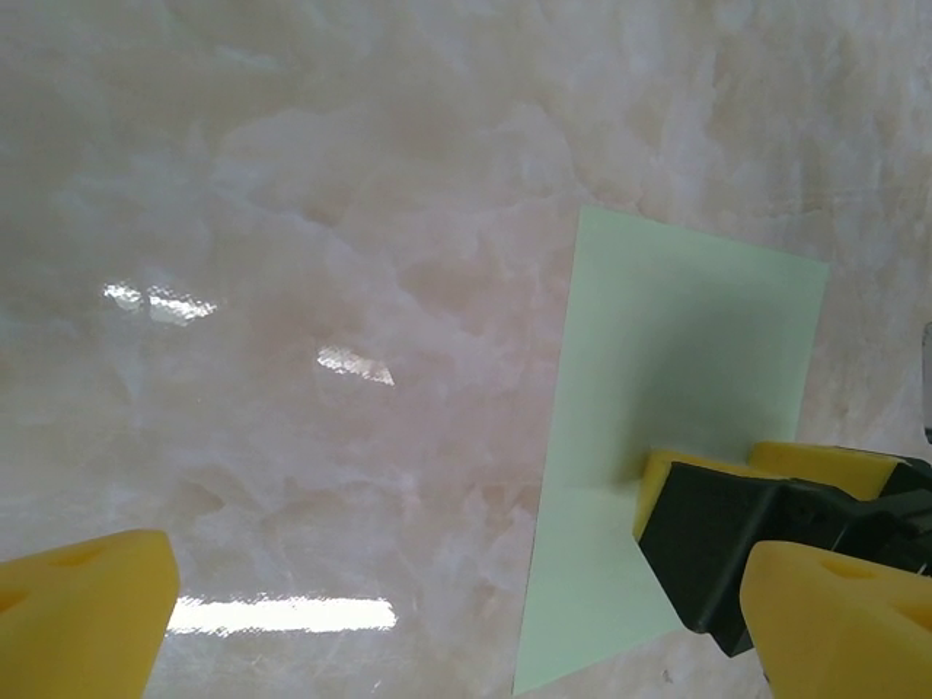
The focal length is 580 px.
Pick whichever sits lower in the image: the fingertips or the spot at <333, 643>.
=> the spot at <333, 643>
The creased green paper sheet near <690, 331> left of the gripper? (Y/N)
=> N
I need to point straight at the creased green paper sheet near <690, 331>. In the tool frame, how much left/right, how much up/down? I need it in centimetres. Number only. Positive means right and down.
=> 9.9, 2.8
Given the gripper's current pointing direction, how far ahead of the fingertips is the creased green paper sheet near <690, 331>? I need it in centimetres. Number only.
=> 15.9
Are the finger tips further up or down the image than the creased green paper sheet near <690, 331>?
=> down
